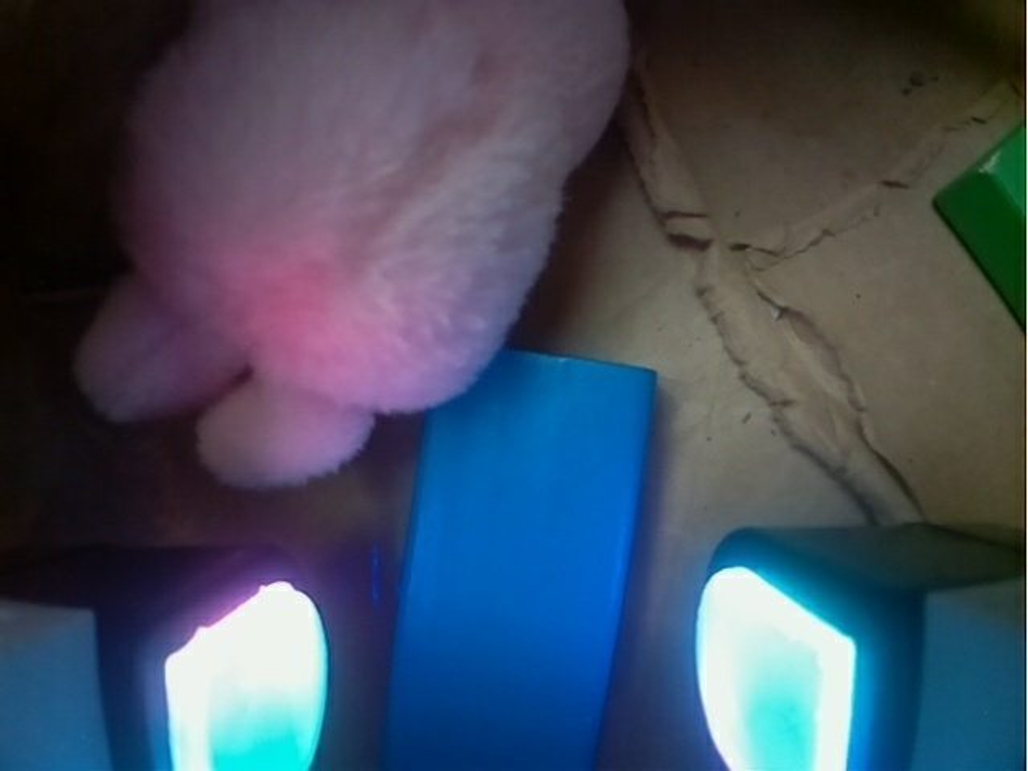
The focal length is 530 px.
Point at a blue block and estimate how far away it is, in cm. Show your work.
Pixel: (534, 458)
Edge pixels: (409, 552), (623, 586)
Span in pixels = sqrt((623 - 409)^2 + (586 - 552)^2) = 217 px
Real span ≈ 3.6 cm
Depth = focal length * real span / span in pixels = 530 * 3.6 / 217 = 8.8 cm
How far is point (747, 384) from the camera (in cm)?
9.7
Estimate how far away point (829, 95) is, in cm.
9.5
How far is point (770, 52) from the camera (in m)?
0.10
